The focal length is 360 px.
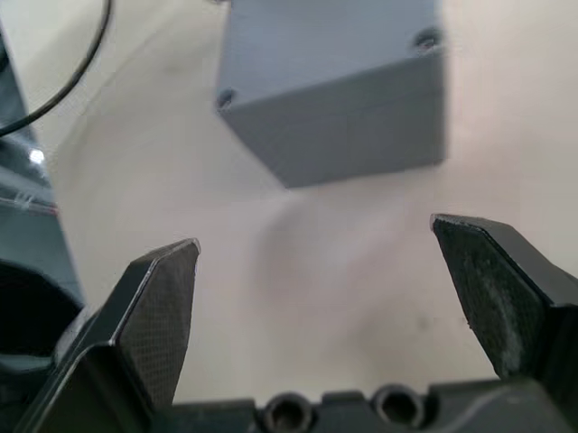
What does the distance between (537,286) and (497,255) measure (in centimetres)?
1.1

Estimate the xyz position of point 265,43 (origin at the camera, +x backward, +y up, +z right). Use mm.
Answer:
(-124, 61, -9)

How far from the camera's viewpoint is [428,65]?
98 mm

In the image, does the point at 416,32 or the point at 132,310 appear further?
the point at 416,32

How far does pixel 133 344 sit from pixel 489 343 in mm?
75

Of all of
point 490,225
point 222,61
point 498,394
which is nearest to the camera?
point 498,394

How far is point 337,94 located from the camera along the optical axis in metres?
0.111

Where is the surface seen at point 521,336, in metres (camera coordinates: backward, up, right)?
(-0.066, -0.023, 0.044)

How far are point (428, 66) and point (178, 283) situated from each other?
9.0 centimetres

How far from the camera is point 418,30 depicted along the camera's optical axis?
9.8 cm

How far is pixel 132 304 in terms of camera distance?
6.7cm

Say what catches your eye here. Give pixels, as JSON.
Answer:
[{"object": "flat grey lid", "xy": [333, 41]}]

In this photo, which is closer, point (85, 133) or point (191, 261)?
point (191, 261)

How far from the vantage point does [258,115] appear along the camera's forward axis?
12.2cm

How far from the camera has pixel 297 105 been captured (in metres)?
0.117

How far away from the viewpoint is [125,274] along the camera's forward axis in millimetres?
76

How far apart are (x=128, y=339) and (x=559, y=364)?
0.077 metres

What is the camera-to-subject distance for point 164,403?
7.2cm
